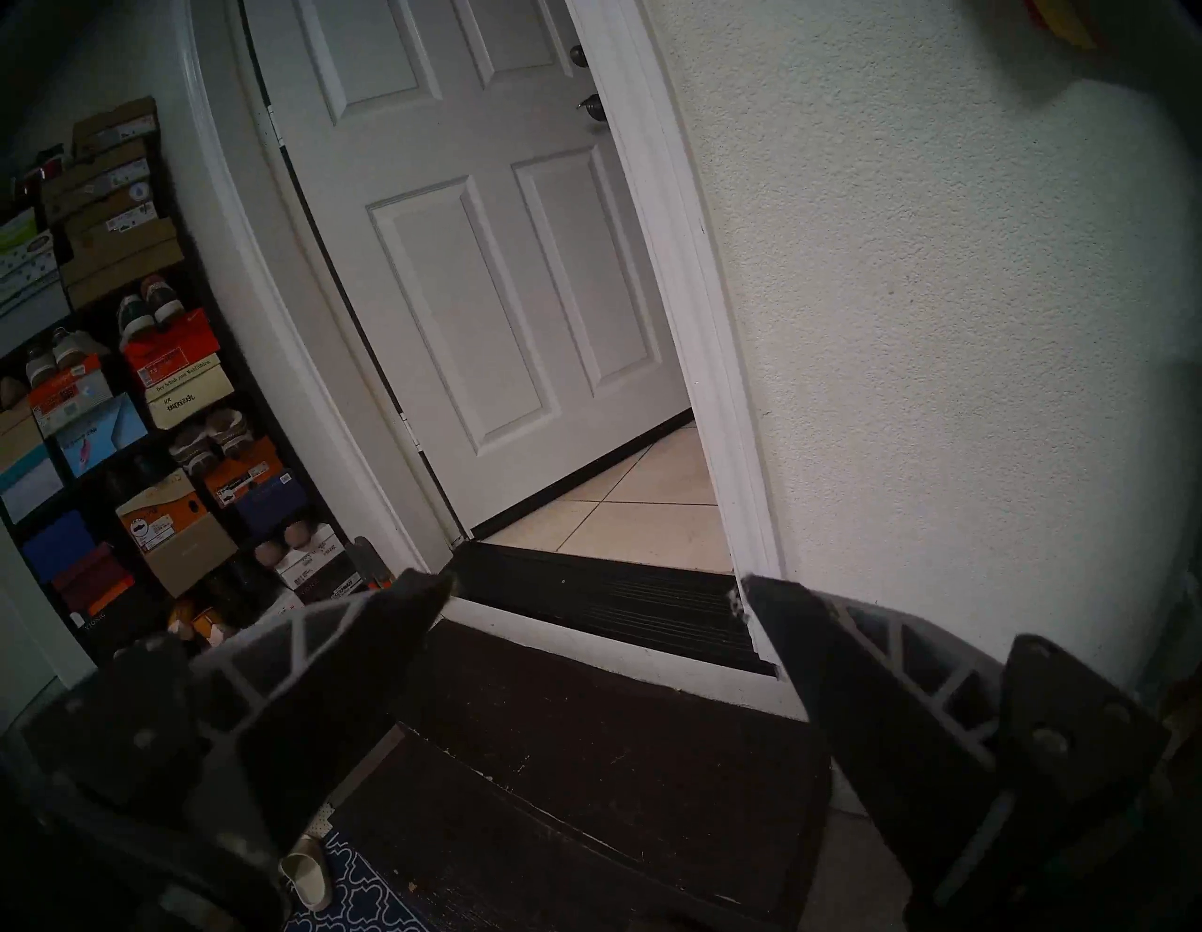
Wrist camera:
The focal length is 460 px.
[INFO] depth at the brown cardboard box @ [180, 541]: 939 mm
